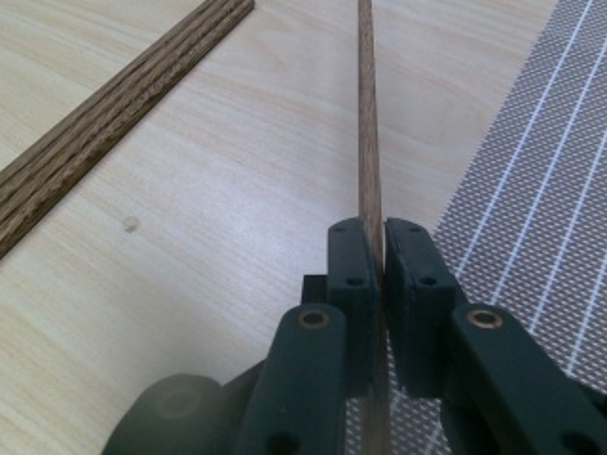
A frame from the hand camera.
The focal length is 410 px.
the surface at (321, 38) camera range = 0.180 m
the surface at (321, 38) / the surface at (583, 124) distance = 0.111 m
the surface at (131, 150) depth value = 0.164 m
